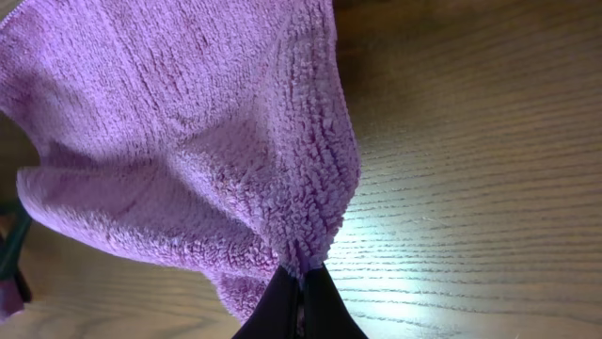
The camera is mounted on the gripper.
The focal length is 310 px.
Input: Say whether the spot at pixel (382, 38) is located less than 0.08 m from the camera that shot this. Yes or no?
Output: no
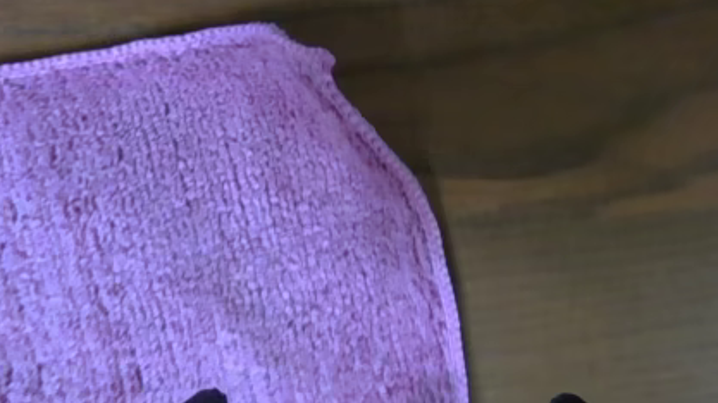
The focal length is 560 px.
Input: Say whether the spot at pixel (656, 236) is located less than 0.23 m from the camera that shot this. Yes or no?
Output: yes
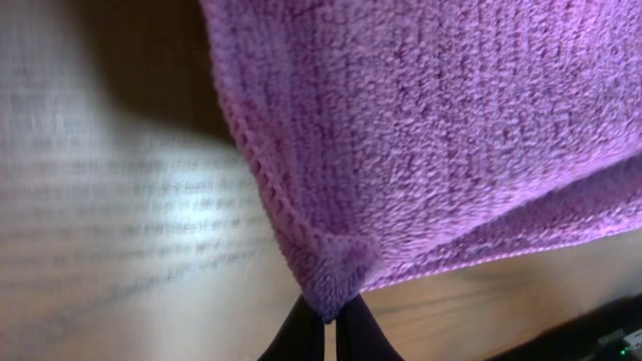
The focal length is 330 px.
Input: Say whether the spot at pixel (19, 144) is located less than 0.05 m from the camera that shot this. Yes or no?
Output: no
